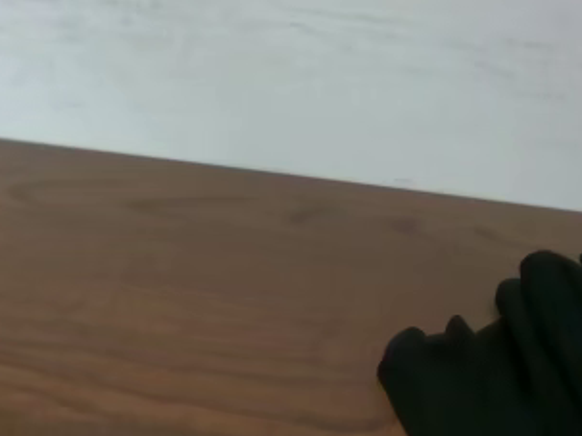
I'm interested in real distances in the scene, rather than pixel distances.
Length of the straight line joining the spot at pixel [569, 216] and the spot at pixel [118, 54]? No need to be exact. Use a full sentence.
Answer:
The 3D distance between the spot at pixel [569, 216] and the spot at pixel [118, 54] comes to 46cm.
How far apart are the spot at pixel [72, 22] and the spot at pixel [58, 290] in real space, point to point? No need to be exact. Use a full sentence.
Answer:
The distance of the spot at pixel [72, 22] from the spot at pixel [58, 290] is about 28cm.
Not the pixel distance, the real one: how far is the spot at pixel [227, 264] from the spot at pixel [531, 56]? No need to be exact. Use a full sentence.
Answer:
The distance from the spot at pixel [227, 264] to the spot at pixel [531, 56] is 33cm.
